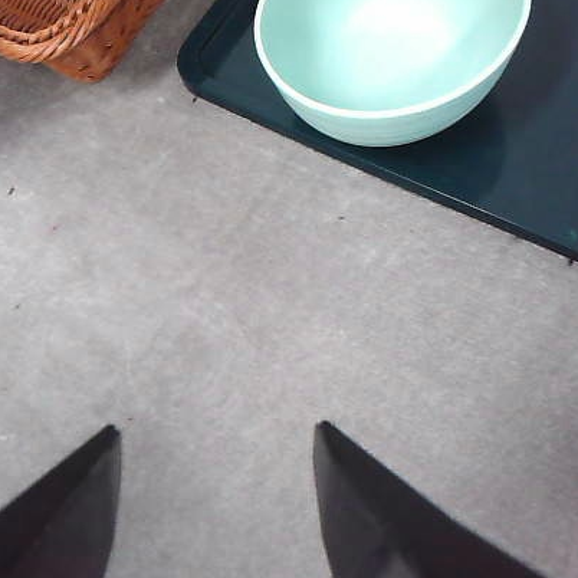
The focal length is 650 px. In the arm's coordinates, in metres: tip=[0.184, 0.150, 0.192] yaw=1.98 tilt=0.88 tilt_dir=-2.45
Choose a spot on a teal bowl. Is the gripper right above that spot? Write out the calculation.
Teal bowl: at (383, 43)
Spot straight below the gripper: (343, 539)
Gap right in the image ≈ 0.043 m
Gap up in the image ≈ 0.244 m
Image right, in the arm's axes = (cos(yaw), sin(yaw)) = (cos(1.98), sin(1.98)) = (-0.398, 0.917)
Image up, in the arm's axes = (-sin(yaw), cos(yaw)) = (-0.917, -0.398)
Move = gap right × image right + gap up × image up = 0.043 × (-0.398, 0.917) + 0.244 × (-0.917, -0.398) = (-0.241, -0.058) m
Target = tip + move = (0.184, 0.150) + (-0.241, -0.058) = (-0.057, 0.092) m
Length of the move = √((-0.241)² + (-0.058)²) = 0.248 m
Lined up (within 0.02 m)? 0.248 ≥ 0.02, so no
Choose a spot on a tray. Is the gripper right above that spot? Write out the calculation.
Tray: at (555, 161)
Spot straight below the gripper: (343, 539)
Gap right in the image ≈ 0.111 m
Gap up in the image ≈ 0.160 m
Image right, in the arm's axes = (cos(yaw), sin(yaw)) = (cos(1.98), sin(1.98)) = (-0.398, 0.917)
Image up, in the arm's axes = (-sin(yaw), cos(yaw)) = (-0.917, -0.398)
Move = gap right × image right + gap up × image up = 0.111 × (-0.398, 0.917) + 0.160 × (-0.917, -0.398) = (-0.191, 0.038) m
Target = tip + move = (0.184, 0.150) + (-0.191, 0.038) = (-0.007, 0.188) m
Length of the move = √((-0.191)² + 0.038²) = 0.195 m
Lined up (within 0.02 m)? 0.195 ≥ 0.02, so no
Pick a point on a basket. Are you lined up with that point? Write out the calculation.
Basket: at (66, 17)
Spot straight below the gripper: (343, 539)
Gap right in the image ≈ -0.111 m
Gap up in the image ≈ 0.247 m
Image right, in the arm's axes = (cos(yaw), sin(yaw)) = (cos(1.98), sin(1.98)) = (-0.398, 0.917)
Image up, in the arm's axes = (-sin(yaw), cos(yaw)) = (-0.917, -0.398)
Move = gap right × image right + gap up × image up = -0.111 × (-0.398, 0.917) + 0.247 × (-0.917, -0.398) = (-0.182, -0.200) m
Target = tip + move = (0.184, 0.150) + (-0.182, -0.200) = (0.002, -0.050) m
Length of the move = √((-0.182)² + (-0.200)²) = 0.270 m
Lined up (within 0.02 m)? 0.270 ≥ 0.02, so no
